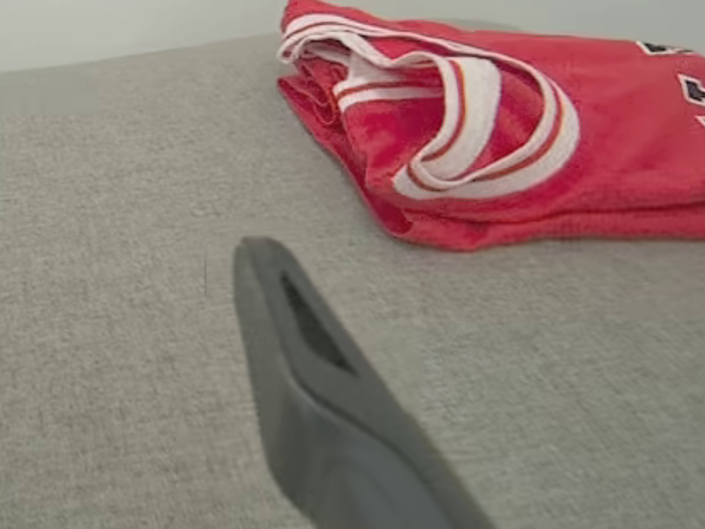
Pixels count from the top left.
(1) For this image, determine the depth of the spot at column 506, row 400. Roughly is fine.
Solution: Approximately 9 in.
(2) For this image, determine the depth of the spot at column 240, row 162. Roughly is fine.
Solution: Approximately 13 in.
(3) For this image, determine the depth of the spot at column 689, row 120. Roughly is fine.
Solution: Approximately 13 in.
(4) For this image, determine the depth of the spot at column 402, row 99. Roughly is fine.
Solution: Approximately 13 in.
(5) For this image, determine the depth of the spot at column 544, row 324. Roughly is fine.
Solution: Approximately 11 in.
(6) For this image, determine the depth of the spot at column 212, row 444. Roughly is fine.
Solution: Approximately 8 in.
